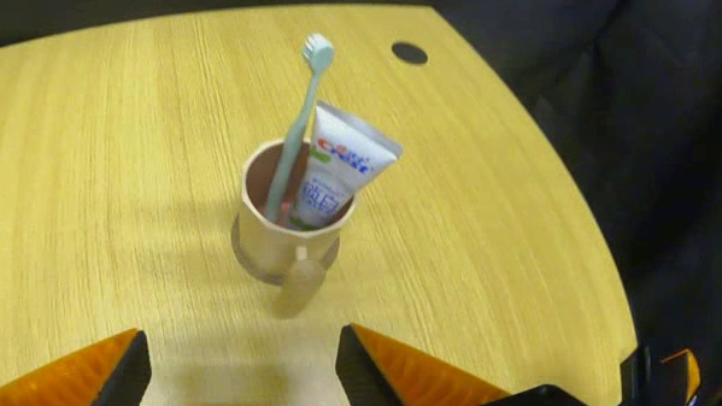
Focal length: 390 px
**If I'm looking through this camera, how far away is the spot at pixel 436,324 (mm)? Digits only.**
308

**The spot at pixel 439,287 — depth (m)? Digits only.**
0.322

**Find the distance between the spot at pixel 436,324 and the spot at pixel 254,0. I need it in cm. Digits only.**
44.4

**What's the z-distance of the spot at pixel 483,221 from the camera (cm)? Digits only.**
36.5

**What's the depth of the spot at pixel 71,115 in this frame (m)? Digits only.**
0.279

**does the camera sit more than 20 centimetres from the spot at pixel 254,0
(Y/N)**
Y

